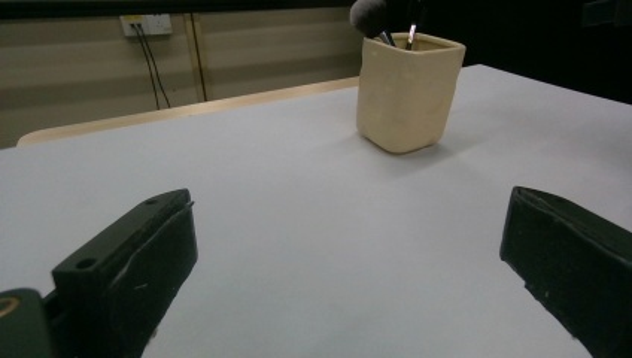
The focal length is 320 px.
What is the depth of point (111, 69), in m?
1.243
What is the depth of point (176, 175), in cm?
30.7
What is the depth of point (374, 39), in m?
0.332
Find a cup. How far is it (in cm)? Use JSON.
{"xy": [407, 85], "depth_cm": 30.2}
